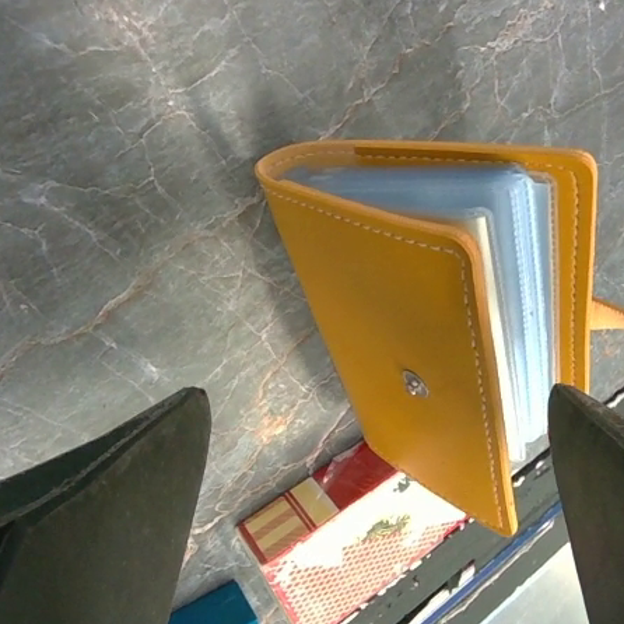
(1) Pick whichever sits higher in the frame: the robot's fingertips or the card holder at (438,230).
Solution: the card holder at (438,230)
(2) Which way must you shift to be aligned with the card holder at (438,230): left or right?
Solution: right
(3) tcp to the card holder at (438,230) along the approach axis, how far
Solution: 8 millimeters
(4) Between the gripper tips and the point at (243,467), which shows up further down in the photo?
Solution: the point at (243,467)
